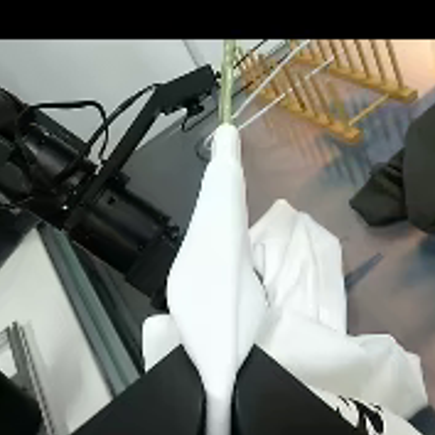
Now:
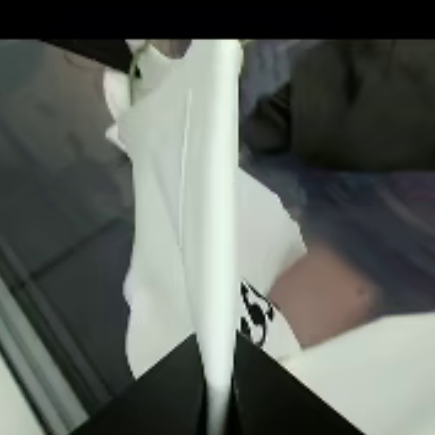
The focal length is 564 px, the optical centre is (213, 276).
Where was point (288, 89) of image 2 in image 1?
[401, 156]
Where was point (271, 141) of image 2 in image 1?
[386, 210]
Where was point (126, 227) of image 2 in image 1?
hidden
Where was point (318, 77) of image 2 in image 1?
[432, 139]
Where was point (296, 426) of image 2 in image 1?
on the gripper
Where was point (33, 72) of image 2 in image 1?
[166, 175]
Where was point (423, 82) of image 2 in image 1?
out of view
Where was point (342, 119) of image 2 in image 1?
out of view
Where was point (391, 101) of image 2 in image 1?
out of view
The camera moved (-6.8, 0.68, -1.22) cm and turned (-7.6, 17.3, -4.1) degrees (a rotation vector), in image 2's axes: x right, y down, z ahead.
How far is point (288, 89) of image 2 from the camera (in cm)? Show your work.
In image 1: (401, 156)
Lens distortion: small
Without the rotation = (401, 156) rotated by (7.6, -17.3, 4.1) degrees = (238, 91)
Shift in x = 238 − 288 = -50 px
Pixels from centre = 238 − 213 = 25 px
Depth = (focal length × move right − pixels from centre × move ahead) ÷ shift = (564 × (-6.8) − 25 × (-1.22)) ÷ (-50) = (-3835.2 − (-30.5)) ÷ (-50) = -3804.7 ÷ (-50) = 76.1 cm
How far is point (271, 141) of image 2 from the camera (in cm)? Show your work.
In image 1: (386, 210)
Lens distortion: small
Without the rotation = (386, 210) rotated by (7.6, -17.3, 4.1) degrees = (219, 143)
Shift in x = 219 − 271 = -52 px
Pixels from centre = 219 − 213 = 6 px
Depth = (focal length × move right − pixels from centre × move ahead) ÷ shift = (564 × (-6.8) − 6 × (-1.22)) ÷ (-52) = (-3835.2 − (-7.32)) ÷ (-52) = -3827.88 ÷ (-52) = 73.6 cm
